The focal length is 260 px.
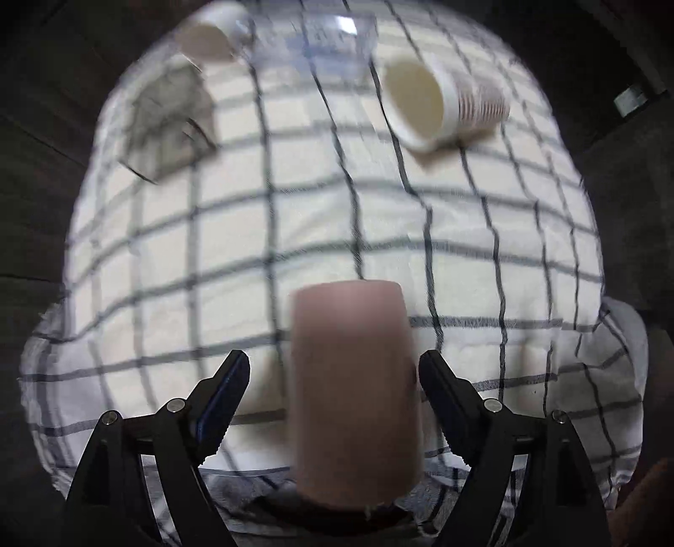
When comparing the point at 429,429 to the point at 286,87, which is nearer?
the point at 429,429

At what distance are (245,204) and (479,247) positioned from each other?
17.2 centimetres

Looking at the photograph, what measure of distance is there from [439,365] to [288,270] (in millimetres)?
110

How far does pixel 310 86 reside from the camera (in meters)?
0.175

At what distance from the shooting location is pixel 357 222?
16.8cm

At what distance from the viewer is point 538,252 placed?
0.170 meters

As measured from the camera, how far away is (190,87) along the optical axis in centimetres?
16.9

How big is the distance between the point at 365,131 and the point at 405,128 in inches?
1.26

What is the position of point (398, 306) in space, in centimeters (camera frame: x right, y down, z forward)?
(3.1, 1.0, 12.2)

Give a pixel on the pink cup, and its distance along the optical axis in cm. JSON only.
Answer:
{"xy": [354, 391], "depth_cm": 10.3}

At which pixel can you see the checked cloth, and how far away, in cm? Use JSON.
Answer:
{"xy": [294, 235], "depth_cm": 16.7}

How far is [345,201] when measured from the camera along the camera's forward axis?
169 millimetres

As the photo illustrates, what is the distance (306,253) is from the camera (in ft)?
0.546

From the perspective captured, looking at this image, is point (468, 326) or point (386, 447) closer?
point (386, 447)

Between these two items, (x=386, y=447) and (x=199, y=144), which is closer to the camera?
(x=386, y=447)

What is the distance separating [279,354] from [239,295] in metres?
0.047

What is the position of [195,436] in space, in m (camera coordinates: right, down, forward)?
(-0.042, 0.045, 0.060)

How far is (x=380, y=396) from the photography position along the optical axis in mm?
102

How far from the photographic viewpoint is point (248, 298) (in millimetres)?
164
